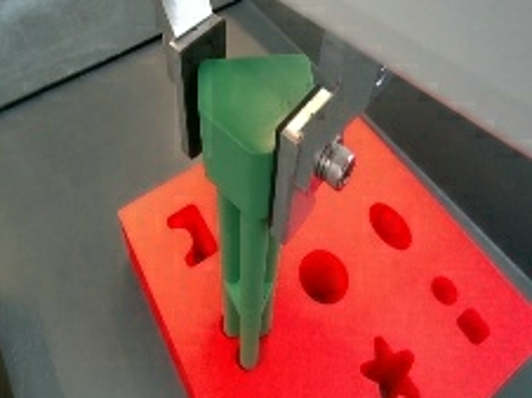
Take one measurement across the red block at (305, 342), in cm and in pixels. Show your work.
True size: about 23.2 cm
Endpoints: (189, 392), (490, 264)
Apparent size = sqrt((490 - 189)^2 + (392 - 264)^2) = 327 px
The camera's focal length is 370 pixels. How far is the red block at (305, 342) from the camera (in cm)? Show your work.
Depth = focal length * true size / apparent size = 370 * 23.2 / 327 = 26.3 cm
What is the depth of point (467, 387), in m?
0.23
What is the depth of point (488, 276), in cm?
26.7
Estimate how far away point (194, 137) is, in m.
0.15
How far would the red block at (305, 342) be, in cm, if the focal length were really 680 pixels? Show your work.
Depth = focal length * true size / apparent size = 680 * 23.2 / 327 = 48.2 cm
